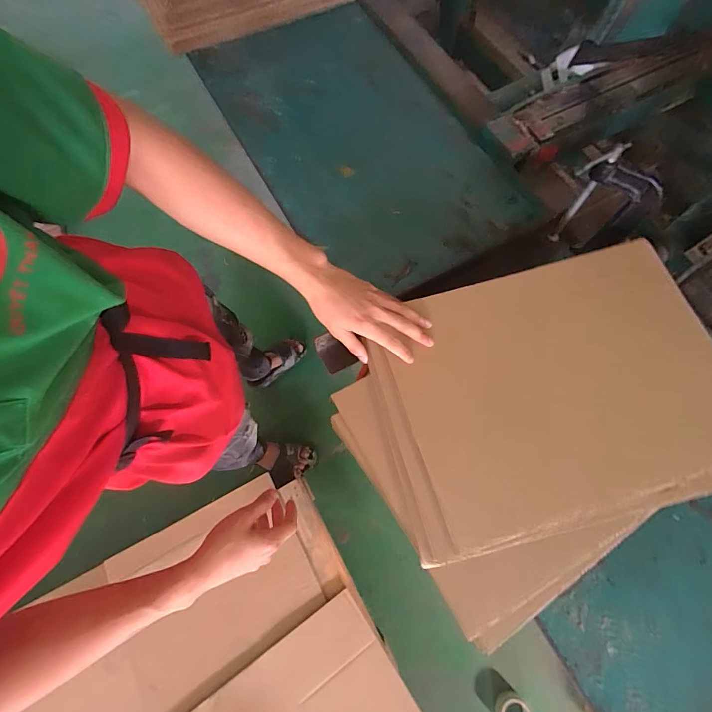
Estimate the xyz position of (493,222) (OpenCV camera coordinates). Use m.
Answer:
(0.249, -0.242, 0.671)

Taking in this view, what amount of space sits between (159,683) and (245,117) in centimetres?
144.8

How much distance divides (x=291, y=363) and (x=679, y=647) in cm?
117.0

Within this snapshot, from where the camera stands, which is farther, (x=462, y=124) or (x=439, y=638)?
(x=439, y=638)

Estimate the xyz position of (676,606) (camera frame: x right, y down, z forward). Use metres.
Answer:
(0.421, 0.328, 0.487)

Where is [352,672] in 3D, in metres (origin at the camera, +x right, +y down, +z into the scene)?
(-0.009, 0.849, 0.996)

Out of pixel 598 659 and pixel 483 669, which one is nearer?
pixel 598 659

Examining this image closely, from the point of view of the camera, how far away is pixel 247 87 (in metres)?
0.775

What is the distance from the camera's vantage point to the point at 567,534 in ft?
1.483

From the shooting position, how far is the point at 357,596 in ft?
3.489

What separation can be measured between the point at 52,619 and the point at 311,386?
1.076 meters

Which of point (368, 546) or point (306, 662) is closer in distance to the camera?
point (306, 662)

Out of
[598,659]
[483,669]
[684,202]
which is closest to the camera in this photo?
[598,659]

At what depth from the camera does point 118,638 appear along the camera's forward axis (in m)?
0.354

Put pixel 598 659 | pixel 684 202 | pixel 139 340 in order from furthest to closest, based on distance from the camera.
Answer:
1. pixel 684 202
2. pixel 598 659
3. pixel 139 340

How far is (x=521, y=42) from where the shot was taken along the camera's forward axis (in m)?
1.967

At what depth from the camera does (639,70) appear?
808 mm

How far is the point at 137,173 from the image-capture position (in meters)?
0.330

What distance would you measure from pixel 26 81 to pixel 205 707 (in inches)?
53.05

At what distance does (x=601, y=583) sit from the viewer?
49.2 cm

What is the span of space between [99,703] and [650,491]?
144.6 centimetres

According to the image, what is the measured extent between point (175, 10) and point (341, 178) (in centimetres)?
49.5

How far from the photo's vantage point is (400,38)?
0.927 m
